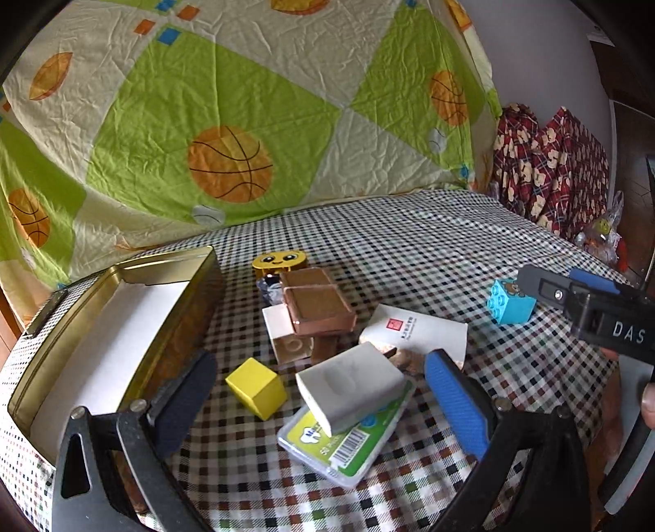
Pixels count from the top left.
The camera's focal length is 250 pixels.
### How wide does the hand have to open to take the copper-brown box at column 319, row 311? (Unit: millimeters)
Approximately 41mm.

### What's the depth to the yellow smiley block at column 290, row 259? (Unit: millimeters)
272mm, roughly.

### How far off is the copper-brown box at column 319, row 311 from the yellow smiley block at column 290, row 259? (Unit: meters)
Roughly 0.116m in a straight line.

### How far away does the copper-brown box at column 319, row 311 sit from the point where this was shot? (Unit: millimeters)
170mm from the camera.

